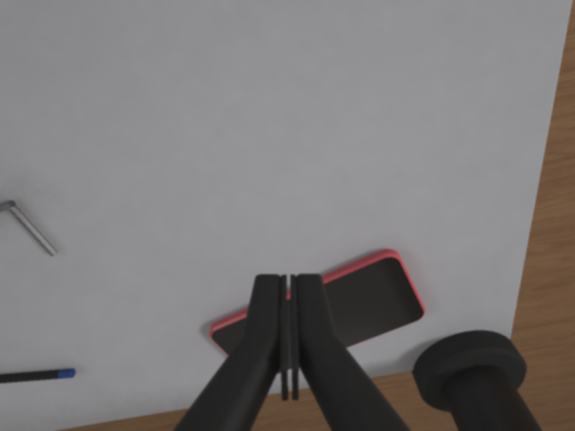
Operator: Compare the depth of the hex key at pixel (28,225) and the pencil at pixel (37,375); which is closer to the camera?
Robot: Looks like the hex key.
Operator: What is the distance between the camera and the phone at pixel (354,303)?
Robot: 10.3 inches, roughly.
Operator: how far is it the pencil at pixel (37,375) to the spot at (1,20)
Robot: I'd say 10.4 inches.
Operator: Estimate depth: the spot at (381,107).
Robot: Depth: 7.7 inches.
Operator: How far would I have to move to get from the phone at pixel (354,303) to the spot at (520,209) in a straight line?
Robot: About 5.0 inches, straight-line.
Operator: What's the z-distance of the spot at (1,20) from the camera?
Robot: Roughly 6.5 inches from the viewpoint.
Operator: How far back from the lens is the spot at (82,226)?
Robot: That's 8.9 inches.
